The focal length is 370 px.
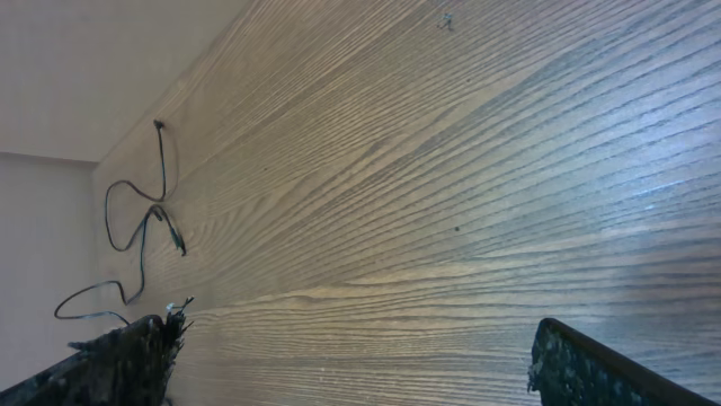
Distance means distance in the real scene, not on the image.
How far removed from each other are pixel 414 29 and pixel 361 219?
0.177m

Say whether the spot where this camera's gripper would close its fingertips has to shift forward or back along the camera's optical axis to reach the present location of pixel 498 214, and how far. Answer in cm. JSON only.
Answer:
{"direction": "forward", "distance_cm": 17.6}

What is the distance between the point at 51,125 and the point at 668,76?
0.879m

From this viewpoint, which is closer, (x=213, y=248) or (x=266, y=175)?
(x=266, y=175)

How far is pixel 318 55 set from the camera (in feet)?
1.294

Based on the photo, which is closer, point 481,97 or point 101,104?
point 481,97

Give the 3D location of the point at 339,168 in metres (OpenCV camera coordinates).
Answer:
(-0.018, -0.033, 0.371)

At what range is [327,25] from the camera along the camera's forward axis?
0.386 m

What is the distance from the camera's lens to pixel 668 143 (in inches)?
8.25

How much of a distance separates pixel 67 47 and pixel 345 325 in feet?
1.722

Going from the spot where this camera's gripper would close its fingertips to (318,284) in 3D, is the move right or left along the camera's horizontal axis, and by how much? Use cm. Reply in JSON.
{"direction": "left", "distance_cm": 4.2}

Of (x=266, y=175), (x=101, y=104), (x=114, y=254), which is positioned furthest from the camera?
(x=114, y=254)

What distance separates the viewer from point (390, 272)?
1.086ft

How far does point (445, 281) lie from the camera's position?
0.971ft

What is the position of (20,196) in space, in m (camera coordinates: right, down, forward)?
(-0.721, -0.009, 0.776)

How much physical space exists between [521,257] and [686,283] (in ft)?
0.291

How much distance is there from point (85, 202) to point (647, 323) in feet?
3.437

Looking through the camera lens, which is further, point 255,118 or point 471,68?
point 255,118

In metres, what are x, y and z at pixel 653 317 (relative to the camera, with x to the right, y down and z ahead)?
(0.174, 0.068, 0.212)

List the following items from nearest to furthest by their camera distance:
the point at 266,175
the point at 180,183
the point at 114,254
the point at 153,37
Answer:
the point at 266,175, the point at 153,37, the point at 180,183, the point at 114,254

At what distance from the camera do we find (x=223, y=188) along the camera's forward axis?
50.9cm

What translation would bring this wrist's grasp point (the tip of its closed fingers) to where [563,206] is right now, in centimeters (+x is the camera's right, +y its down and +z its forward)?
(13.8, -3.1, 14.8)

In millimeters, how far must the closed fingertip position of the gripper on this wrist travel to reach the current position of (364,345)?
273

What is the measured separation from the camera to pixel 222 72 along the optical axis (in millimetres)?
515

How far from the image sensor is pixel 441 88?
302mm

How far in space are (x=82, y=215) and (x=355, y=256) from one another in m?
0.814

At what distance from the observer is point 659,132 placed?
0.212m
